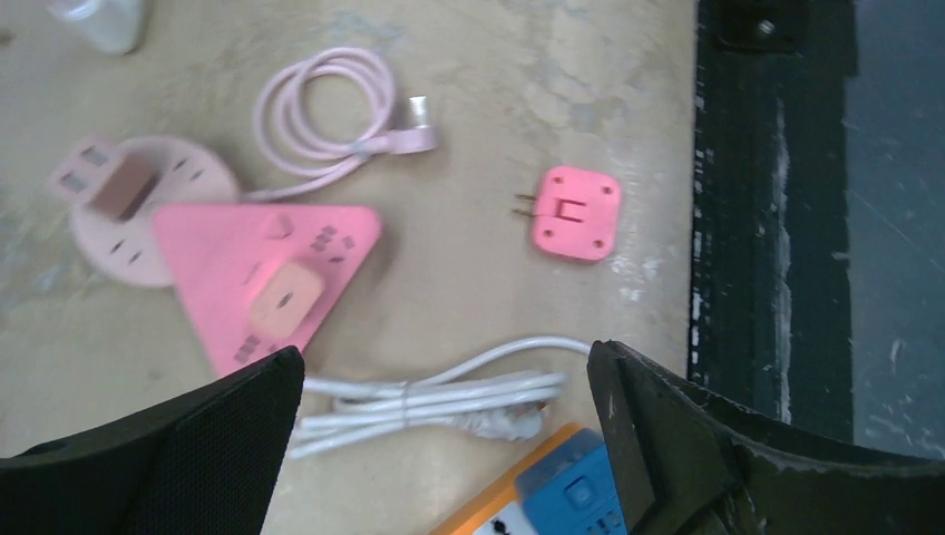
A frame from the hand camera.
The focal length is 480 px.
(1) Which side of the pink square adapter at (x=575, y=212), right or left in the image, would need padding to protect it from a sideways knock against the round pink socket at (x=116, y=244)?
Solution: left
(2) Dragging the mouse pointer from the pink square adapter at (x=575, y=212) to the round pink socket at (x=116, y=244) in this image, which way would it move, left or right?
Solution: left
